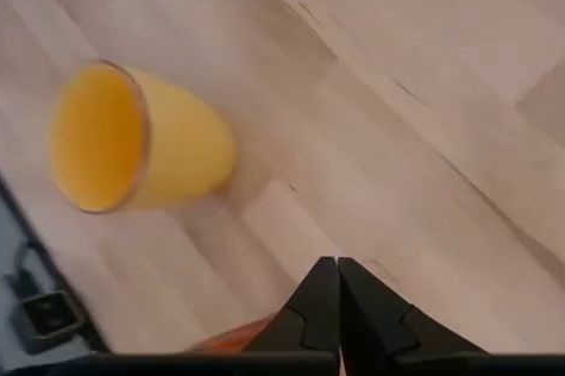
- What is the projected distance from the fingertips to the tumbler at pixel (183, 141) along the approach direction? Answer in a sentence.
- Along where the gripper points, the separation between its tips and the tumbler at pixel (183, 141) is 13.4 cm.
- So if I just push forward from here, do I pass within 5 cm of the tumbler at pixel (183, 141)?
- No
